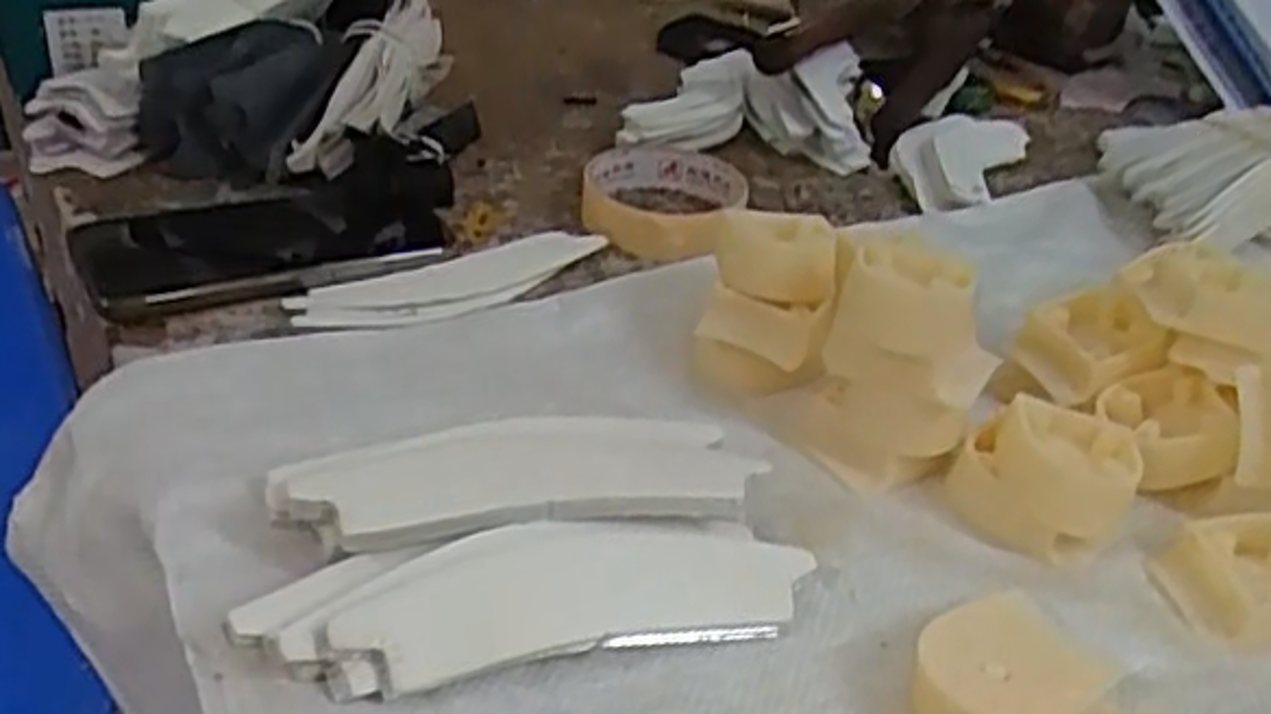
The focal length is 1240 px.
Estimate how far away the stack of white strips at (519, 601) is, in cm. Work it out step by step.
Edges: (237, 641), (808, 551)
Actual span ≈ 18.2 cm
Span in pixels = sqrt((808 - 237)^2 + (641 - 551)^2) = 578 px
Depth = focal length * actual span / span in pixels = 1240 * 18.2 / 578 = 39.0 cm
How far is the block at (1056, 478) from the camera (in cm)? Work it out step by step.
Edges: (960, 449), (1126, 510)
Actual span ≈ 6.6 cm
Span in pixels = sqrt((1126 - 960)^2 + (510 - 449)^2) = 177 px
Depth = focal length * actual span / span in pixels = 1240 * 6.6 / 177 = 46.2 cm
